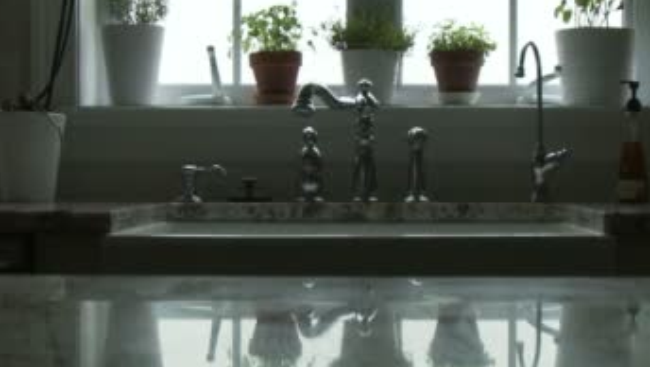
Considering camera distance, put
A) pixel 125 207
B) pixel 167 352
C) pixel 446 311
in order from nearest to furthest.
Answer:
pixel 167 352 → pixel 446 311 → pixel 125 207

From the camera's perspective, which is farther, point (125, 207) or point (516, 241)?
point (125, 207)

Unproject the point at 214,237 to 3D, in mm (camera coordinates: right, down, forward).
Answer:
(-182, 89, 1643)

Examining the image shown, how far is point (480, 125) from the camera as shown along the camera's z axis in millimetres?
2304

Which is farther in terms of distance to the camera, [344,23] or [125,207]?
[344,23]

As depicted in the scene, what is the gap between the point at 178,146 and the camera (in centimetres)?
235

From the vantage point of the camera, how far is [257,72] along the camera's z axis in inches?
95.2

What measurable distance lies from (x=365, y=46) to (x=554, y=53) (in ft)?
1.62

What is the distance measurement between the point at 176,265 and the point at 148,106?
0.82 metres

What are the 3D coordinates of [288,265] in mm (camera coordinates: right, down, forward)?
(-60, 134, 1626)

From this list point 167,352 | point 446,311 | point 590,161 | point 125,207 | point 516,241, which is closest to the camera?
point 167,352

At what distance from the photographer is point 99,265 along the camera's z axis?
67.7 inches

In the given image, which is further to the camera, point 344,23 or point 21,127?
point 344,23

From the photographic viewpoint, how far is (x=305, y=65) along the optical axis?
253 cm

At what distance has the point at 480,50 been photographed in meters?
2.39

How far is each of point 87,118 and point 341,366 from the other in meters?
2.01

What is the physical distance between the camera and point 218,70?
2.50 meters

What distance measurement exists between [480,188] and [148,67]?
85cm

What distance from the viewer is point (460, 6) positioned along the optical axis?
2.51 meters

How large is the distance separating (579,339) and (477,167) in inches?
72.6

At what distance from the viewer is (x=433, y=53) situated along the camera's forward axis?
7.91ft

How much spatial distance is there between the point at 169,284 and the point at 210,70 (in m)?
1.86

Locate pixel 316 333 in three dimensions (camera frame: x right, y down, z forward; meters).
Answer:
(0.00, 0.08, 0.51)
